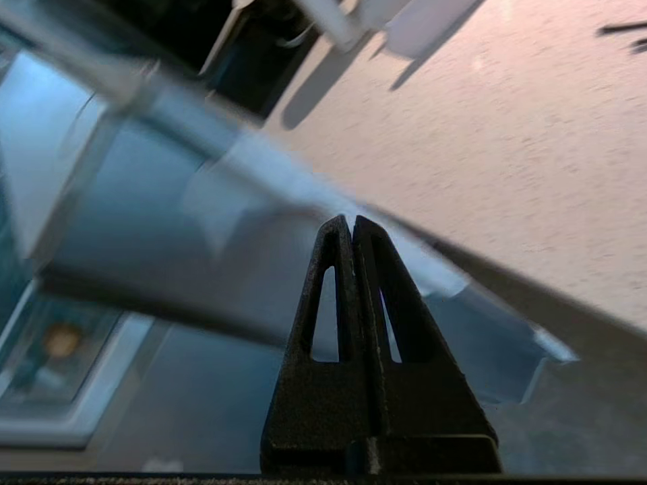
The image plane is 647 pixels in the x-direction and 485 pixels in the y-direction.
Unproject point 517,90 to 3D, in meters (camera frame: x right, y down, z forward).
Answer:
(0.183, -0.144, 0.419)

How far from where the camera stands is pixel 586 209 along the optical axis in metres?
0.34

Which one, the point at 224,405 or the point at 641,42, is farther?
the point at 224,405

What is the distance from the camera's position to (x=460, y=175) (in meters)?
0.42

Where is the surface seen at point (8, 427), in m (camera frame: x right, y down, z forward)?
(-0.551, 0.323, 0.745)

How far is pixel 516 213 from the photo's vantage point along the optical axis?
14.73 inches

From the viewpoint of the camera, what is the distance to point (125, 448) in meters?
0.82

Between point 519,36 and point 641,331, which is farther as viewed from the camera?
point 519,36

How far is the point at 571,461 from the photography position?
0.99 metres

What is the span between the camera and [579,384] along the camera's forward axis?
1020 mm

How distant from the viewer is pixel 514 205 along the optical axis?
37.8 cm

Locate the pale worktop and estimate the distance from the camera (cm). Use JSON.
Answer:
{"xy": [555, 135], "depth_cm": 37.9}

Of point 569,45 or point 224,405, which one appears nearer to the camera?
point 569,45

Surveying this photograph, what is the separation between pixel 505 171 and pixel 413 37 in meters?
0.20

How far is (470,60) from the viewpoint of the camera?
1.539 feet

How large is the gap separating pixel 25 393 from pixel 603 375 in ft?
3.88

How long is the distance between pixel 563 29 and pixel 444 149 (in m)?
0.15

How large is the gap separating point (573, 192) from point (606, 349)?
84.4 cm
